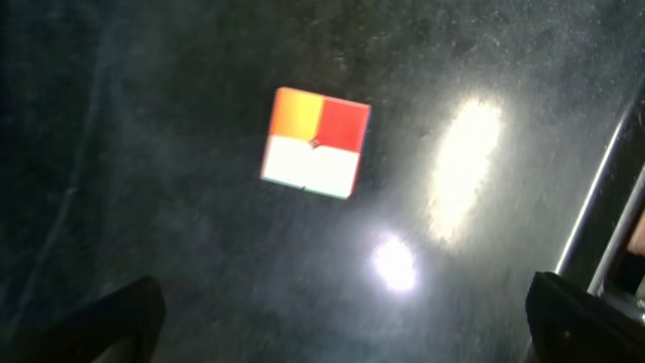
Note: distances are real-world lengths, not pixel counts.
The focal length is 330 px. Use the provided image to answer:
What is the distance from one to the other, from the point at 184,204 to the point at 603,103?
0.946 ft

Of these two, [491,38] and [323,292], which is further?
[323,292]

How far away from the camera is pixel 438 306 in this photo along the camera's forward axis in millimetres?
238

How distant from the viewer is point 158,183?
0.247 m

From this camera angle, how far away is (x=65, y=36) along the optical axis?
0.774 feet

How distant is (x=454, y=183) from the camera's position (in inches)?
8.74

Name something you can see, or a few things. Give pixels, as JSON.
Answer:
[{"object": "block", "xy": [314, 142]}]

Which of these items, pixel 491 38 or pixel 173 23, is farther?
pixel 173 23

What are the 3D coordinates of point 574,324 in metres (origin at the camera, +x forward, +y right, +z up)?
(0.073, 0.057, -0.031)

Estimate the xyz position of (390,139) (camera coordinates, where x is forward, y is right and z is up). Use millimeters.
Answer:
(222, 47, 30)

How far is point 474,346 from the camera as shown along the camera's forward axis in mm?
241

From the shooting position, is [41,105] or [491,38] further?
[41,105]

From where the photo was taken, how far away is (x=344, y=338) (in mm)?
252

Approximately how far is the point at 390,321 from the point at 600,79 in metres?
0.210

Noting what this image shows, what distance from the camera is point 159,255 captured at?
258 mm

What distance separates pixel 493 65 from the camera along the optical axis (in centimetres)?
20.7

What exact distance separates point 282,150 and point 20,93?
8.68 inches

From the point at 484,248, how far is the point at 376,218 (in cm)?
7.7
